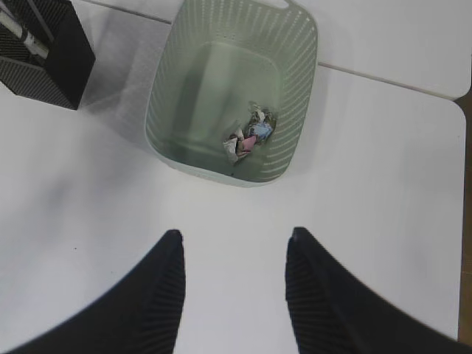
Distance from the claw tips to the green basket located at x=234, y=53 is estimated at 38.8 centimeters.
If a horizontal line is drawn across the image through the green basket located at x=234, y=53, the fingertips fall below it.
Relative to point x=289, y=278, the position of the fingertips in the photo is higher.
